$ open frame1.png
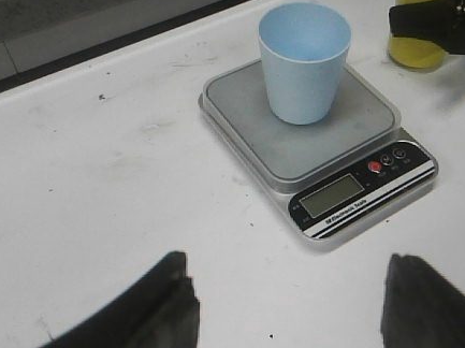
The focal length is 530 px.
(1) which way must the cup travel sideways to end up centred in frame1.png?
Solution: left
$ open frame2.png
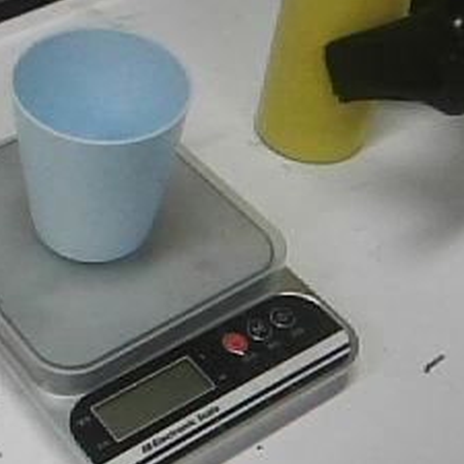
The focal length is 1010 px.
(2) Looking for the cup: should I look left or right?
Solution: left
